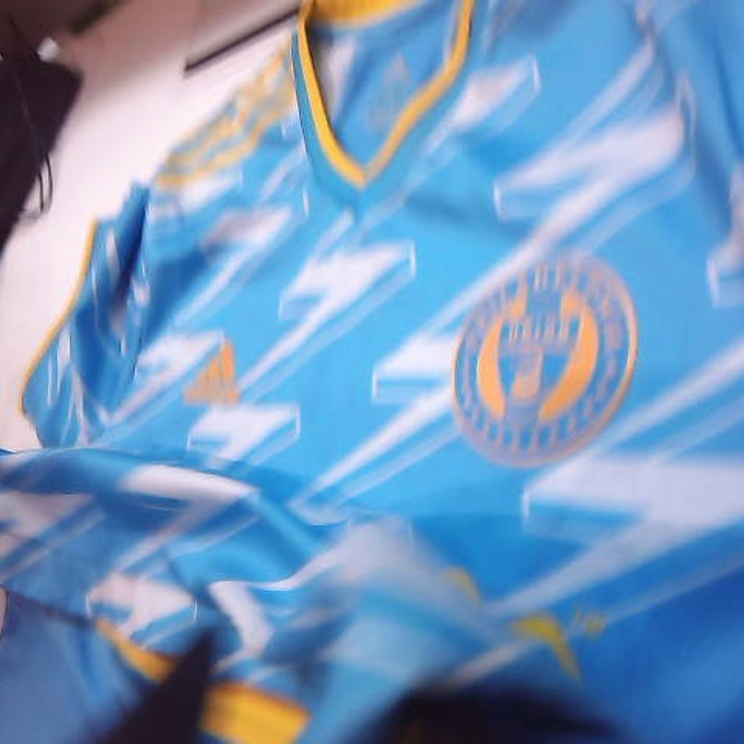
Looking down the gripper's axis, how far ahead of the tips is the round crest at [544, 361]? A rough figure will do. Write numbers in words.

six inches

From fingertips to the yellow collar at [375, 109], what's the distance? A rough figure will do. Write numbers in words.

twelve inches

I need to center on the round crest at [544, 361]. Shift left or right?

right

